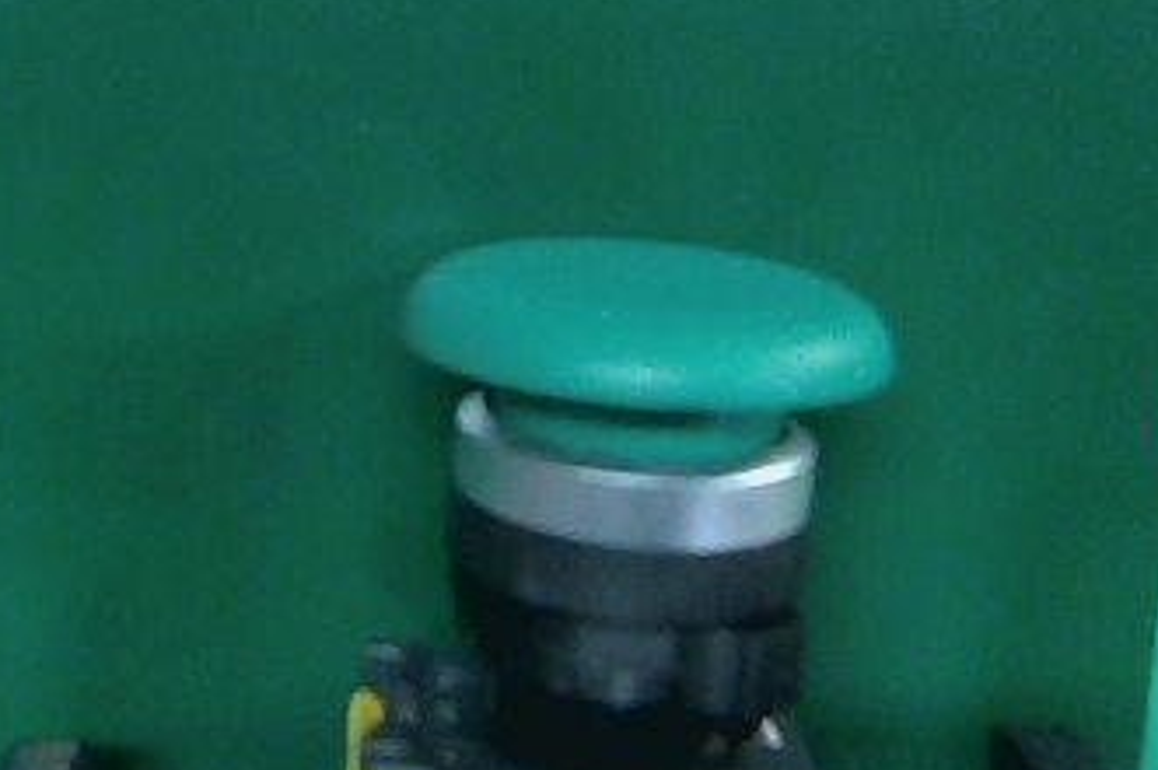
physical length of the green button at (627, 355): 4 cm
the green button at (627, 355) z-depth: 12 cm
